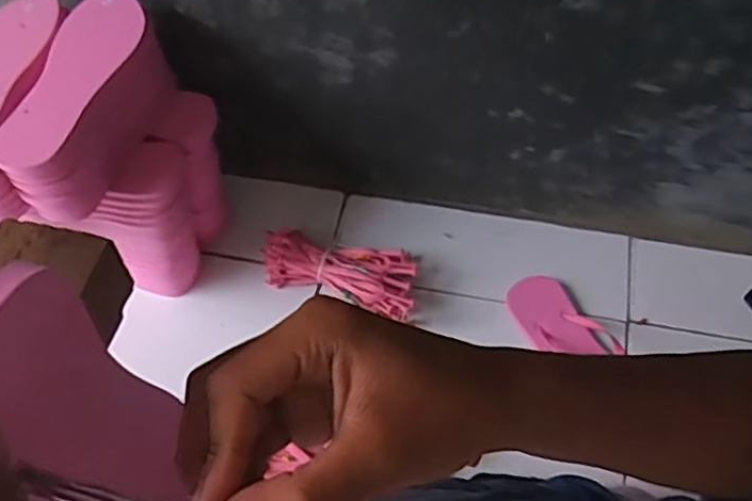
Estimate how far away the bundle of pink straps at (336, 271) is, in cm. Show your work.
Edge pixels: (263, 248), (412, 289)
True span: about 19.6 cm
Span in the image = sqrt((412 - 263)^2 + (289 - 248)^2) = 155 px
Focal length: about 680 px
Distance from the camera = focal length * true span / span in the image = 680 * 19.6 / 155 = 86.0 cm
